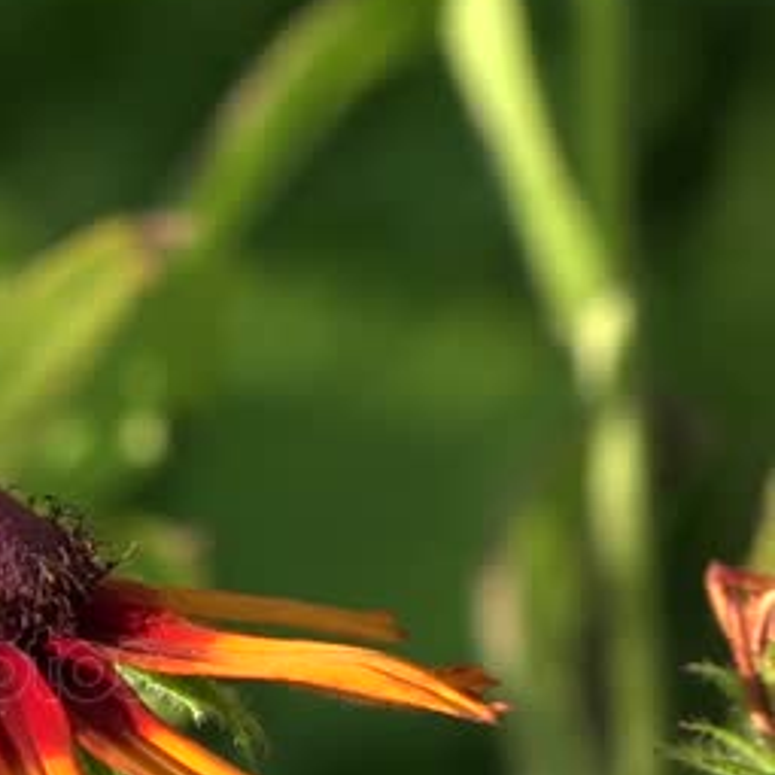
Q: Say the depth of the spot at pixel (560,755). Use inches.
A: Roughly 18.7 inches.
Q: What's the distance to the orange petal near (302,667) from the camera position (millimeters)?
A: Roughly 335 millimeters.
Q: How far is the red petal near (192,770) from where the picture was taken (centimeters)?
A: Roughly 32.7 centimeters.
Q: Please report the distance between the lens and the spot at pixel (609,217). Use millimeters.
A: Roughly 486 millimeters.
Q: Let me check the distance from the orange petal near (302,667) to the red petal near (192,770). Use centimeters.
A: Roughly 1.3 centimeters.
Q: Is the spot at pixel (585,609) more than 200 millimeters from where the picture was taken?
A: Yes.
